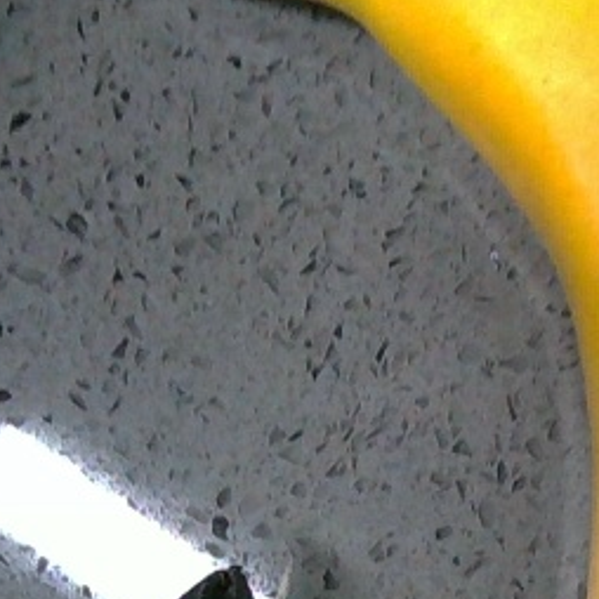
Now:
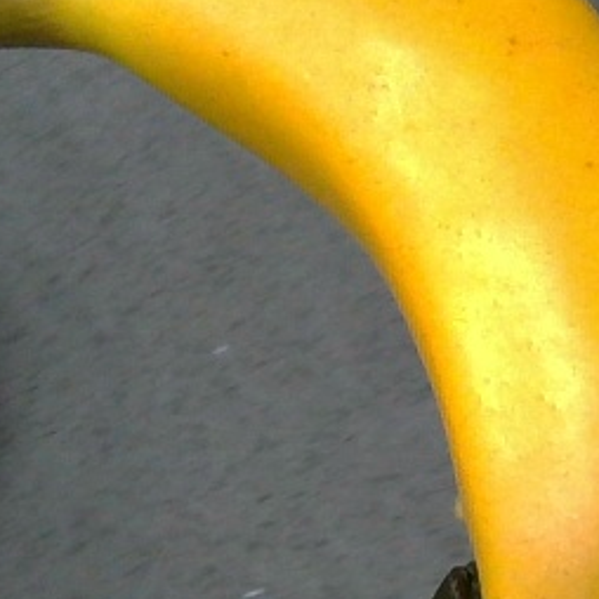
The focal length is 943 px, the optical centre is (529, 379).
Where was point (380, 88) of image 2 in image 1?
moved
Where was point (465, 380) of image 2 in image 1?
moved
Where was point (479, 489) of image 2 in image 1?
moved
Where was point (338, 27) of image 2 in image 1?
moved
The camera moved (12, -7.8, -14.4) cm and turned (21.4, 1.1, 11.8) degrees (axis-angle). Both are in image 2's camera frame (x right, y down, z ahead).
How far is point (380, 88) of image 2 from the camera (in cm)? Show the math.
Same point in image 1: it moved, so can't triangulate
Depth by eye ≈ 8.7 cm
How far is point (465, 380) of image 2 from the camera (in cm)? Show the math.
Same point in image 1: it moved, so can't triangulate
Depth by eye ≈ 8.6 cm
